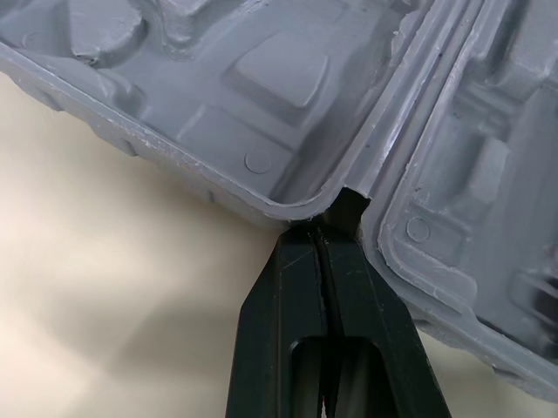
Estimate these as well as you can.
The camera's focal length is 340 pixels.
### distance from camera to the spot at pixel (396, 247) (cm)?
8.1

### distance from camera to the spot at pixel (521, 166) (cm)?
11.5

### distance from camera to the spot at pixel (326, 252) (cm)?
7.2

### distance from camera to the spot at pixel (143, 74) (cm)?
10.3

### distance from camera to the spot at pixel (391, 37) (cm)?
12.4

### distance from camera to the spot at pixel (39, 60) (cm)?
8.4

### i need the depth for the spot at pixel (426, 310)
In cm, please.
7.6

